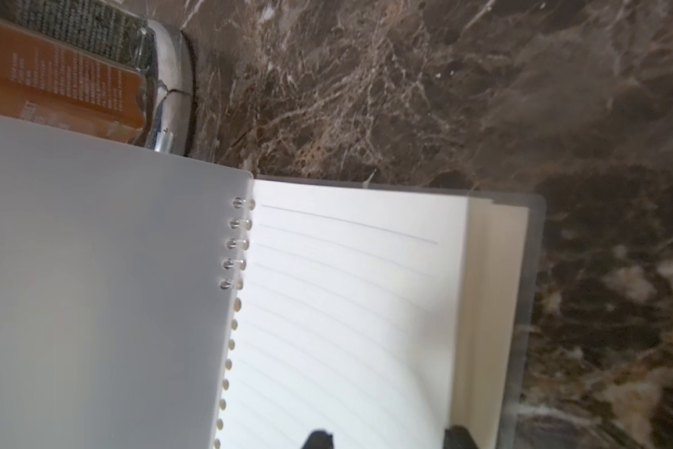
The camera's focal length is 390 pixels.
Measured left/right from the fingertips, the small notebook at (286, 309) sits 2 inches to the left.
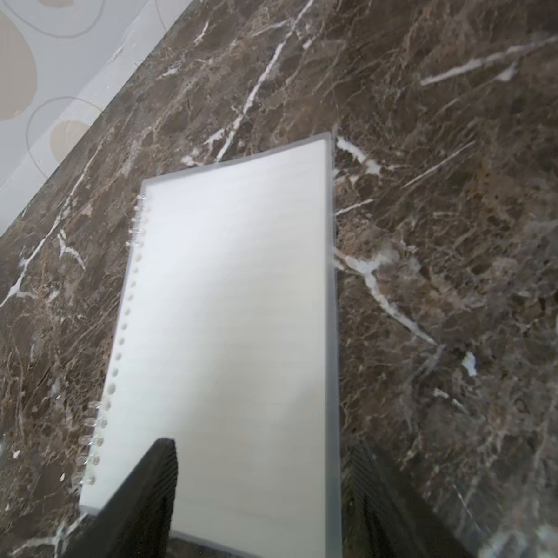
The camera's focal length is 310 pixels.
Measured left/right from the fingertips, the small notebook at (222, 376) sits 1 inch to the left.
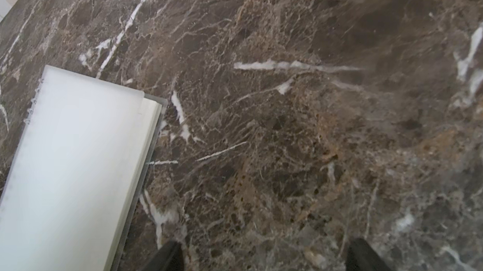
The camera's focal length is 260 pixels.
Measured left/right from the fingertips, the small notebook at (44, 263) sits 7 inches to the left.
